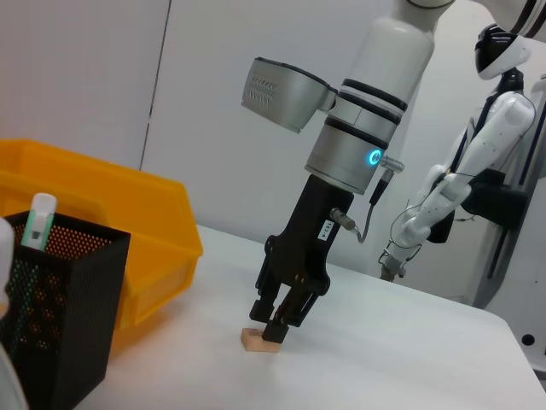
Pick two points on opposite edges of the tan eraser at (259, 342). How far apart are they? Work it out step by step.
Actual span ≈ 2.0 cm
Edges: (259, 351), (261, 330)
Span in pixels = √((261 − 259)² + (351 − 330)²) = 21 px
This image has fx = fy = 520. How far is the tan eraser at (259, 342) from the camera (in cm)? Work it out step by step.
Distance = focal length × actual span / span in pixels = 520 × 2.0 / 21 = 49.5 cm
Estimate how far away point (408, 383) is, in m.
0.474
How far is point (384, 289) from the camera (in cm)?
71.5
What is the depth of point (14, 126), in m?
0.828
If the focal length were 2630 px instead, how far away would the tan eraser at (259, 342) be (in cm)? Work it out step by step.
Distance = focal length × actual span / span in pixels = 2630 × 2.0 / 21 = 250.5 cm
